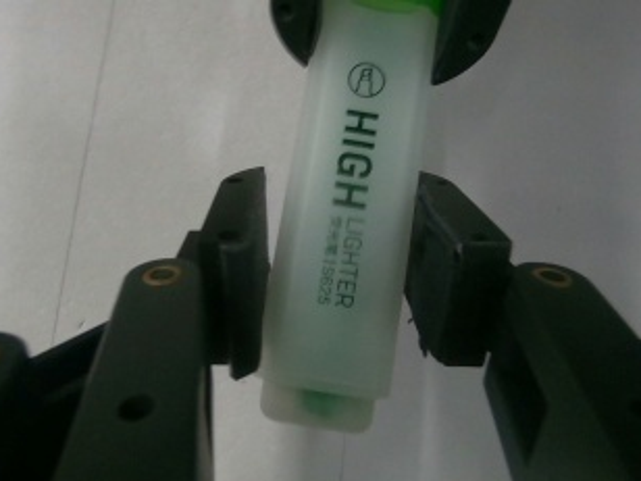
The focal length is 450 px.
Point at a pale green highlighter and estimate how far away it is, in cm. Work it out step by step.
Pixel: (334, 300)
Endpoints: (285, 200), (411, 218)
Apparent size = sqrt((411 - 285)**2 + (218 - 200)**2) = 127 px
Physical size ~ 2.2 cm
Depth = focal length * physical size / apparent size = 450 * 2.2 / 127 = 7.8 cm
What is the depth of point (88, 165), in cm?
14.5
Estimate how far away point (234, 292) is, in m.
0.07
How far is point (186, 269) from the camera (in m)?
0.07
